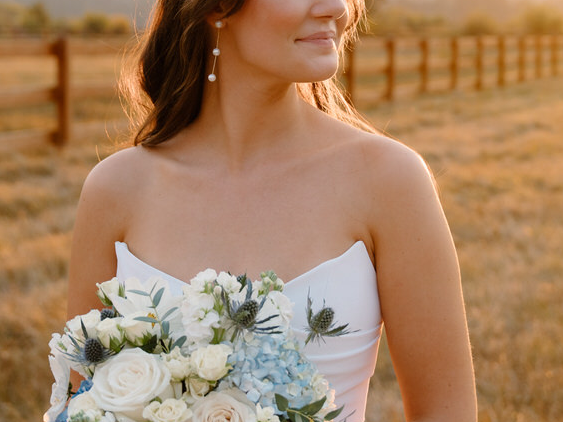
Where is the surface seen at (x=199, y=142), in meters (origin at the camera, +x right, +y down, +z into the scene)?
(-0.17, -0.14, 2.23)

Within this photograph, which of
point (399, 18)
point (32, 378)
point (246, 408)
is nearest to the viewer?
point (246, 408)

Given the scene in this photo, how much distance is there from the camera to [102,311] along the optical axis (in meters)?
1.65

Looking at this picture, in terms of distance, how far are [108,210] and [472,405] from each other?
817 millimetres

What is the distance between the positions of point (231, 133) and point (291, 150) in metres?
0.13

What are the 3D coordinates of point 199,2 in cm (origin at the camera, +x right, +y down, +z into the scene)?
(-15, -39, 202)

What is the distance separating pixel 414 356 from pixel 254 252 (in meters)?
0.35

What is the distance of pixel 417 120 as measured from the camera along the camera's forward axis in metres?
16.4

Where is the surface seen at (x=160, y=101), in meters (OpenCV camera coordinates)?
(-0.26, -0.24, 2.33)

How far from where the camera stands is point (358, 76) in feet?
76.0

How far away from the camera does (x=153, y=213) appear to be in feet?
6.93

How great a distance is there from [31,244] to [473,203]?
12.5ft

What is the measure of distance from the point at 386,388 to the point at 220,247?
10.4 ft

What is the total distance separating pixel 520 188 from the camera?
32.2 feet

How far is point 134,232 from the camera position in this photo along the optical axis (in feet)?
6.97

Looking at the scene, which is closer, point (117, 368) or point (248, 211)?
point (117, 368)

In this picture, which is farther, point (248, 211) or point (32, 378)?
point (32, 378)

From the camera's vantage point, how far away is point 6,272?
6574mm

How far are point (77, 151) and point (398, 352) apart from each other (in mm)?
9995

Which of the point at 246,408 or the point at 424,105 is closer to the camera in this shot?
the point at 246,408

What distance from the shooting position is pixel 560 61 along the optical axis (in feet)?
112

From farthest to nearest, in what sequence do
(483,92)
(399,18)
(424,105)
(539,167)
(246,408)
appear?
(399,18) → (483,92) → (424,105) → (539,167) → (246,408)

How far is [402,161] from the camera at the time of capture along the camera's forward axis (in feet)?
6.50
